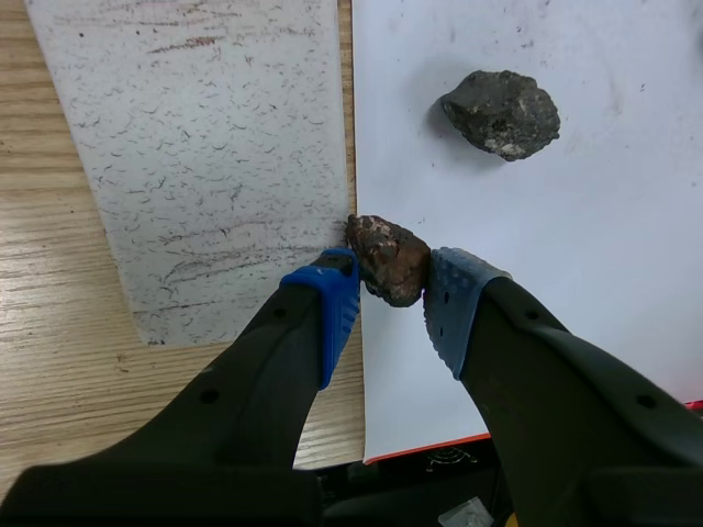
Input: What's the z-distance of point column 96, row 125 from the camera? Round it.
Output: Approximately 9 centimeters.
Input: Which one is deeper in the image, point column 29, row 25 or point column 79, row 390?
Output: I'd go with point column 79, row 390.
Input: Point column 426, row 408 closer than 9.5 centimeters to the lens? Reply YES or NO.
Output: NO
